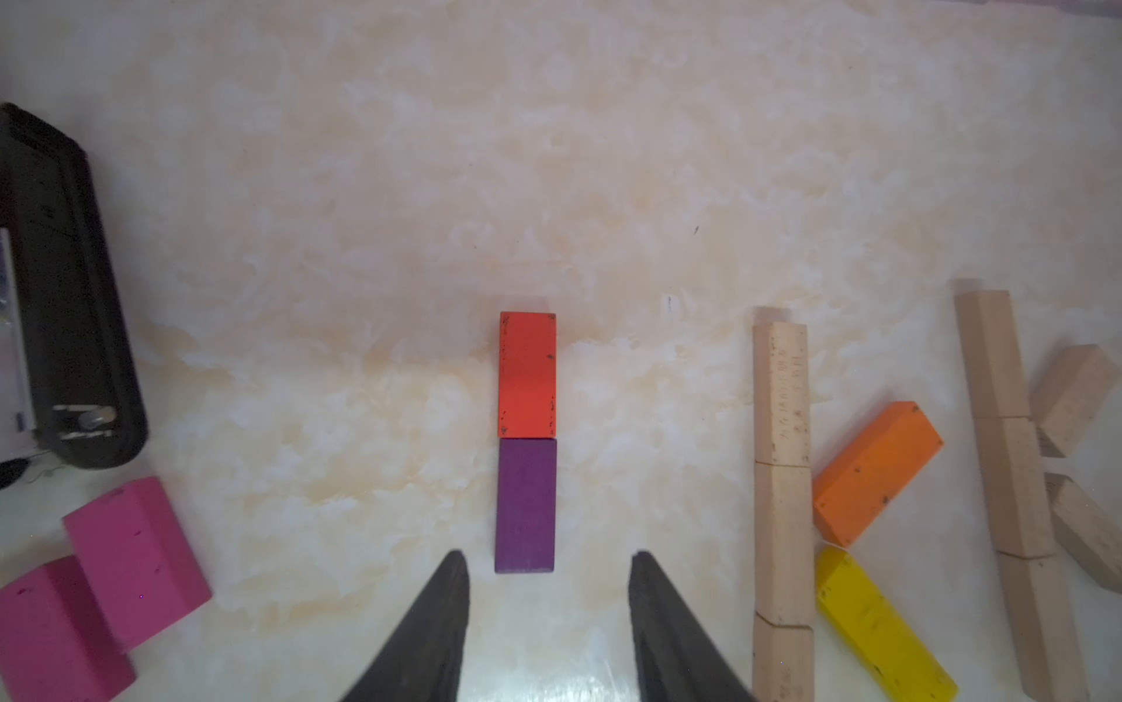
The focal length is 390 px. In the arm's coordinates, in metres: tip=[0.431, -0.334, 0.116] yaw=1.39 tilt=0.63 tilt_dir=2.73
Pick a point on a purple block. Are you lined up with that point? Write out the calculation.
Purple block: at (527, 457)
Going straight down, the gripper lands at: (515, 488)
Gap right in the image: about 0.006 m
Gap up in the image: about 0.013 m
Image right, in the arm's axes = (cos(yaw), sin(yaw)) = (cos(1.39), sin(1.39)) = (0.180, 0.984)
Image up, in the arm's axes = (-sin(yaw), cos(yaw)) = (-0.984, 0.180)
Move = gap right * image right + gap up * image up = 0.006 * (0.180, 0.984) + 0.013 * (-0.984, 0.180) = (-0.012, 0.008) m
Target = tip + move = (0.431, -0.334) + (-0.012, 0.008) = (0.419, -0.326) m
Distance to move = sqrt((-0.012)^2 + 0.008^2) = 0.014 m
Lined up (within 0.02 m)? 0.014 < 0.02, so yes
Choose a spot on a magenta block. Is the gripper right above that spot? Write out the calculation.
Magenta block: at (138, 561)
Going straight down, the gripper lands at: (515, 488)
Gap right in the image: about -0.161 m
Gap up in the image: about -0.024 m
Image right, in the arm's axes = (cos(yaw), sin(yaw)) = (cos(1.39), sin(1.39)) = (0.180, 0.984)
Image up, in the arm's axes = (-sin(yaw), cos(yaw)) = (-0.984, 0.180)
Move = gap right * image right + gap up * image up = -0.161 * (0.180, 0.984) + (-0.024) * (-0.984, 0.180) = (-0.005, -0.163) m
Target = tip + move = (0.431, -0.334) + (-0.005, -0.163) = (0.426, -0.497) m
Distance to move = sqrt((-0.005)^2 + (-0.163)^2) = 0.163 m
Lined up (within 0.02 m)? 0.163 >= 0.02, so no
